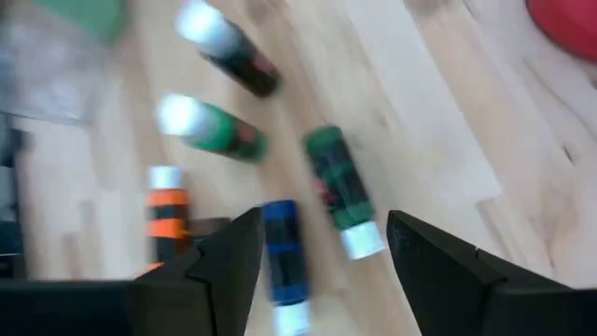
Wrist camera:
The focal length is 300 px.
Hey, can you tell whether the gripper is left or right of the blue bottle at column 284, row 261 in this picture?
Right
which way from the green bottle at column 338, row 189 are the jaws in the image, right or left?
Left
To reach the blue bottle at column 284, row 261, which vertical direction in the picture must the green bottle at column 338, row 189 travel?
Down
Moving the gripper 40mm ahead, are its fingertips carried past the green bottle at column 338, row 189?
No
